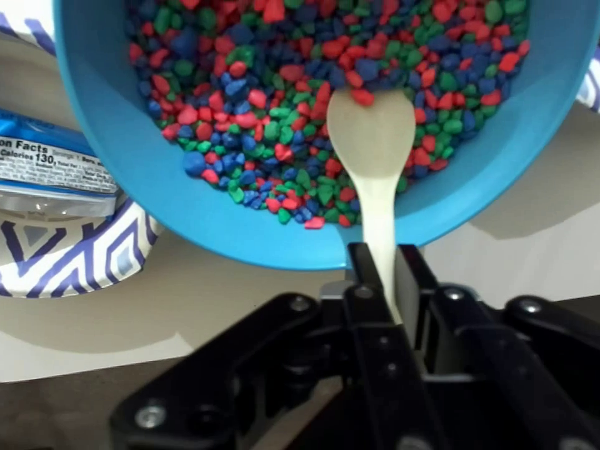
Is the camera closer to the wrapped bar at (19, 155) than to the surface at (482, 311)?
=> Nope.
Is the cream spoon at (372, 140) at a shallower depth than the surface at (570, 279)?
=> Yep.
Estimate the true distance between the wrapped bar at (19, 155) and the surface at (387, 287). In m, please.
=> 0.171 metres.
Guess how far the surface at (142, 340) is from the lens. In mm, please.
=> 332 millimetres.
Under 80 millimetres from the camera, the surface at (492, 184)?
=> Nope.
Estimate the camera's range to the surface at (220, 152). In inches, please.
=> 7.9 inches.
